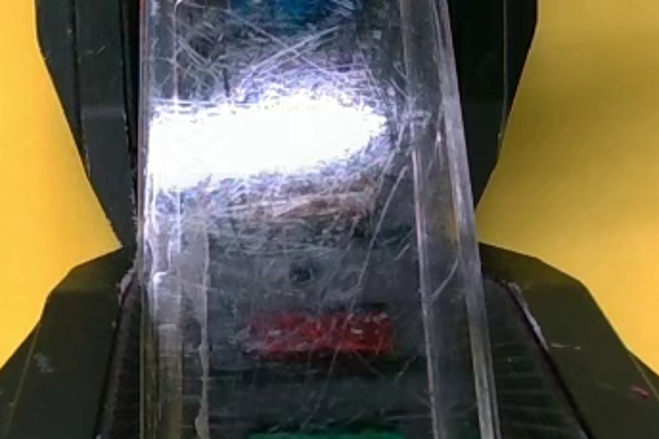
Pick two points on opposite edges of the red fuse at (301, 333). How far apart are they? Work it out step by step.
Actual size: about 1.7 cm
Edges: (248, 333), (393, 333)
Size in the image = 393 - 248 = 145 px
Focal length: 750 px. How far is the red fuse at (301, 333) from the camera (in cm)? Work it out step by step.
Depth = focal length * actual size / size in the image = 750 * 1.7 / 145 = 8.8 cm
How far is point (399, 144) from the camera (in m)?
0.10
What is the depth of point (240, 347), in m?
0.09
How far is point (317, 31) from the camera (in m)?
0.10
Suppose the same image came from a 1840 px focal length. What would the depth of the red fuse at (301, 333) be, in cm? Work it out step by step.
Depth = focal length * actual size / size in the image = 1840 * 1.7 / 145 = 21.6 cm
